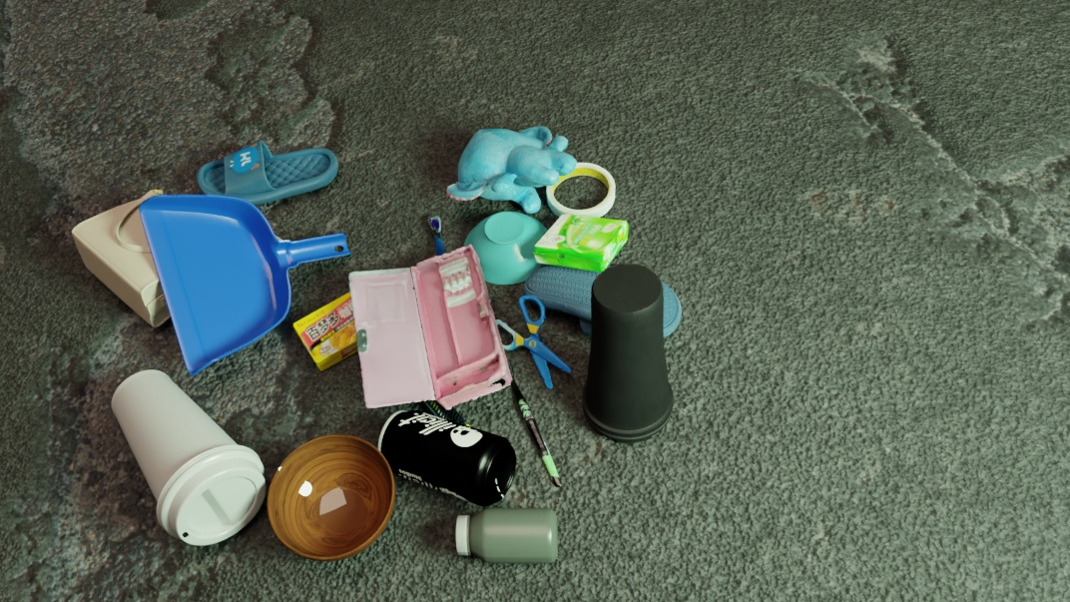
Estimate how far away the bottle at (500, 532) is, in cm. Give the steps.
Opposite edges: (455, 534), (558, 537)
Actual size parallel to the image plane ≈ 11.3 cm
Apparent size = √((558 - 455)² + (537 - 534)²) = 103 px
Focal length ≈ 920 px
Depth = focal length · actual size / apparent size = 920 · 11.3 / 103 = 100.9 cm
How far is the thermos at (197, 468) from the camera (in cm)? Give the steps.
Opposite edges: (153, 370), (223, 541)
Actual size parallel to the image plane ≈ 22.2 cm
Apparent size = √((223 - 153)² + (541 - 370)²) = 185 px
Depth = focal length · actual size / apparent size = 920 · 22.2 / 185 = 110.4 cm
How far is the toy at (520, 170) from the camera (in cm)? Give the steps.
Opposite edges: (458, 166), (575, 166)
Actual size parallel to the image plane ≈ 16.1 cm
Apparent size = 575 - 458 = 117 px
Depth = focal length · actual size / apparent size = 920 · 16.1 / 117 = 126.6 cm
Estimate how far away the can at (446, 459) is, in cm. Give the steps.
Opposite edges: (381, 430), (513, 477)
Actual size parallel to the image plane ≈ 16.0 cm
Apparent size = √((513 - 381)² + (477 - 430)²) = 140 px
Depth = focal length · actual size / apparent size = 920 · 16.0 / 140 = 105.1 cm
